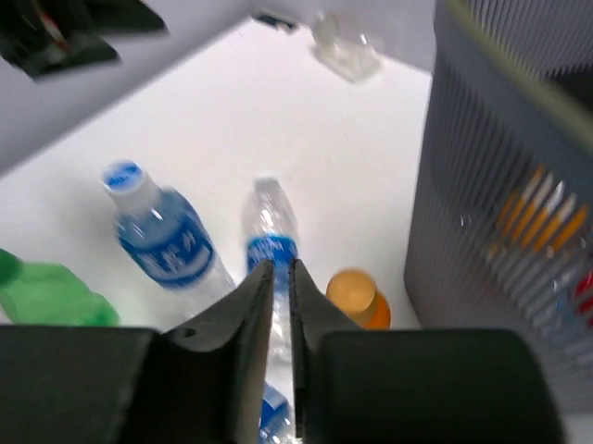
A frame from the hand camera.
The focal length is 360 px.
Is 11cm more than the distance from the fingertips to the bottle at 161,231? no
Are my finger tips less than 40cm off from the blue label at 176,263? yes
